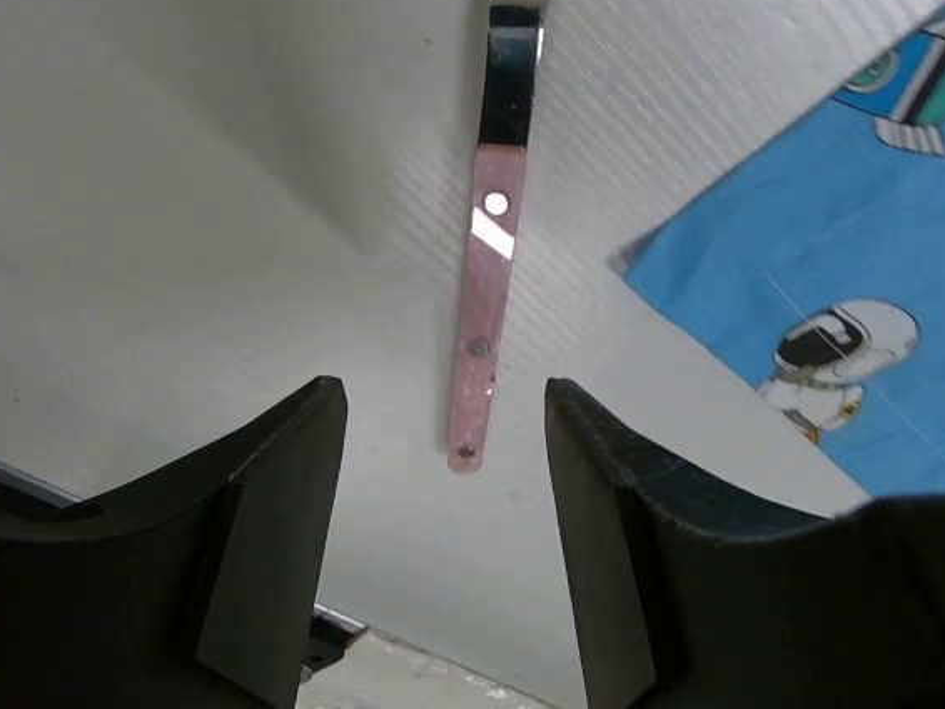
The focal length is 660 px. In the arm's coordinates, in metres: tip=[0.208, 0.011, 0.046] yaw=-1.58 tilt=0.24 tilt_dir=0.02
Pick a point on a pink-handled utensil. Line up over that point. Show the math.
Pink-handled utensil: at (486, 292)
Spot straight below the gripper: (444, 295)
Error right in the image ~ 0.011 m
Error up in the image ~ 0.004 m
Image right, in the arm's axes = (cos(yaw), sin(yaw)) = (cos(-1.58), sin(-1.58)) = (-0.009, -1.000)
Image up, in the arm's axes = (-sin(yaw), cos(yaw)) = (1.000, -0.009)
Move = error right * image right + error up * image up = 0.011 * (-0.009, -1.000) + 0.004 * (1.000, -0.009) = (0.004, -0.011) m
Goal = tip + move = (0.208, 0.011) + (0.004, -0.011) = (0.212, 0.000) m
Distance to move = sqrt(0.004**2 + (-0.011)**2) = 0.012 m
Already lined up (within 0.02 m)? 0.012 < 0.02, so yes
